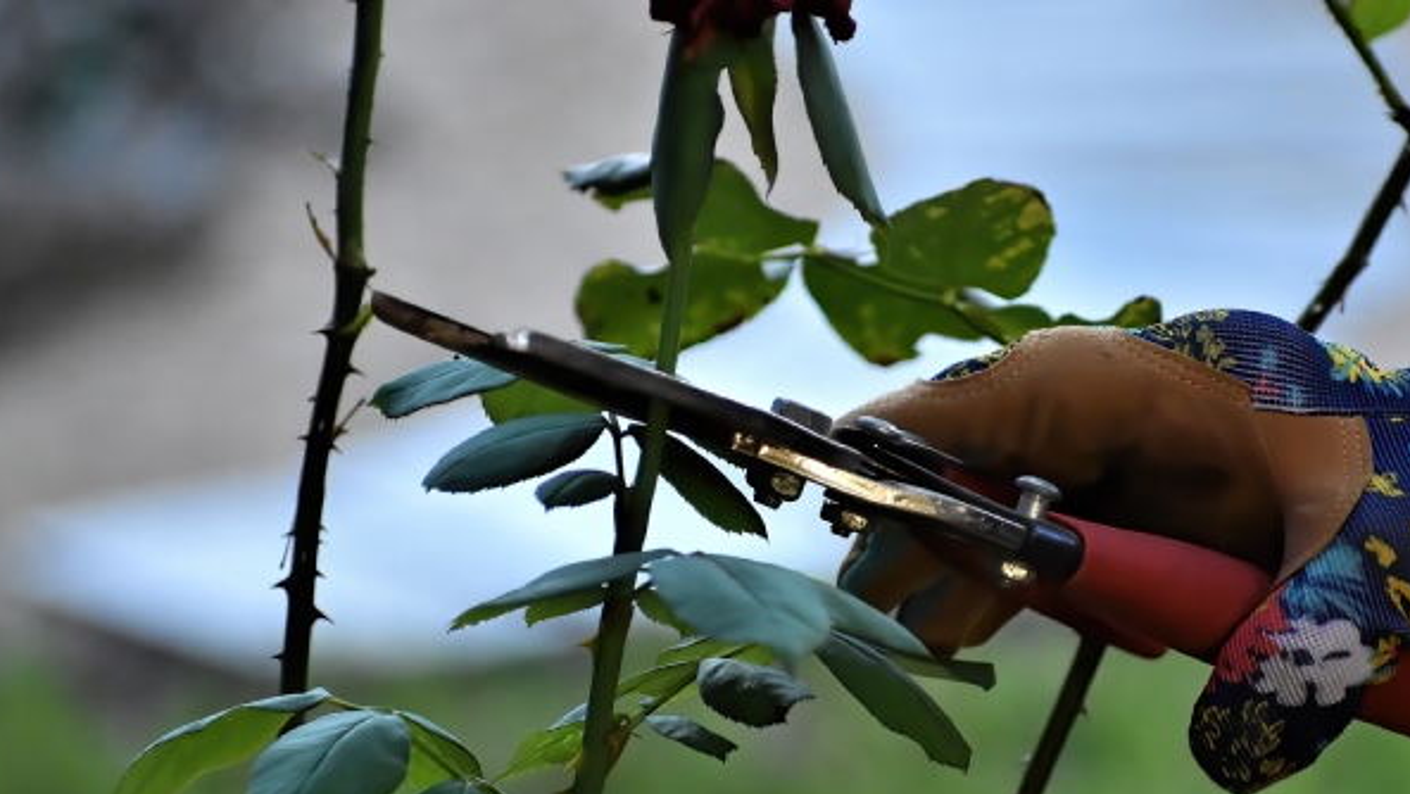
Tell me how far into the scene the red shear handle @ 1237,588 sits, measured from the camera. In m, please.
About 0.537 m.
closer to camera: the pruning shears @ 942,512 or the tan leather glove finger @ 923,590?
The pruning shears.
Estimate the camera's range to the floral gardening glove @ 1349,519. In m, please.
About 0.532 m.
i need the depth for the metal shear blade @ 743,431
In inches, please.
About 19.2 in.
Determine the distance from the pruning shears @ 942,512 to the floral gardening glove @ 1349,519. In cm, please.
About 7.4 cm.
